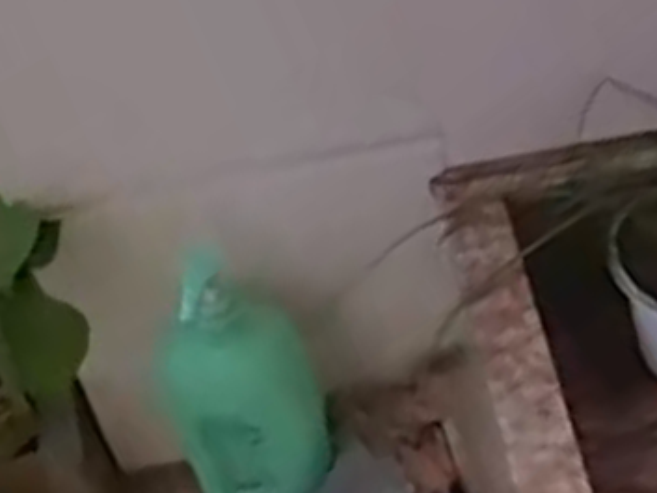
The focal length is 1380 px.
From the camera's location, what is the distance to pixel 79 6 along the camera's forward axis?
102.6 cm

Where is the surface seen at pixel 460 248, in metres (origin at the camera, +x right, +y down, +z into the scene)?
(0.082, 0.001, 0.847)

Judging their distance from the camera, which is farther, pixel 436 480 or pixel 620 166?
pixel 436 480

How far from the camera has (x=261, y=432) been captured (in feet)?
2.978

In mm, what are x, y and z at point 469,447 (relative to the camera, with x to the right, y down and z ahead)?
(101, 143, 973)

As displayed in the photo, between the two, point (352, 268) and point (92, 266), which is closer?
point (352, 268)

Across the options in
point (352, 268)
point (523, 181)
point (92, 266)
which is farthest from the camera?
point (92, 266)

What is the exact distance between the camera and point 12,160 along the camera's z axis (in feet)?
3.585

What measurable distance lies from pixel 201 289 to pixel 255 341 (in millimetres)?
50

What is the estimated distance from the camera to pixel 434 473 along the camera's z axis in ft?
3.168

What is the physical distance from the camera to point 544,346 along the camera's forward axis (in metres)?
0.779

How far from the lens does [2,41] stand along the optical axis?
1063mm

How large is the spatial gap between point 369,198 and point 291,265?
9.1 centimetres

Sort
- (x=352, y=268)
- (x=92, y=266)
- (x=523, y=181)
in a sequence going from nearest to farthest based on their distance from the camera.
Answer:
(x=523, y=181), (x=352, y=268), (x=92, y=266)

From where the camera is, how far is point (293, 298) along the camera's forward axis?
0.991 metres

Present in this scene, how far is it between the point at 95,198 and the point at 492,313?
395 mm

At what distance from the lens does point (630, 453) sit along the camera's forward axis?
32.74 inches

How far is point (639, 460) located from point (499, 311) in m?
0.128

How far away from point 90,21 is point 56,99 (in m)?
0.074

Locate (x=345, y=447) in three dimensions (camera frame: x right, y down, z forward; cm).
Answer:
(1.2, 14.4, 98.1)

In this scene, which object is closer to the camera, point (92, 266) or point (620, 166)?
point (620, 166)

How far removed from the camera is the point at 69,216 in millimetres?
1081

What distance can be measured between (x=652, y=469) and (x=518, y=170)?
0.209 m
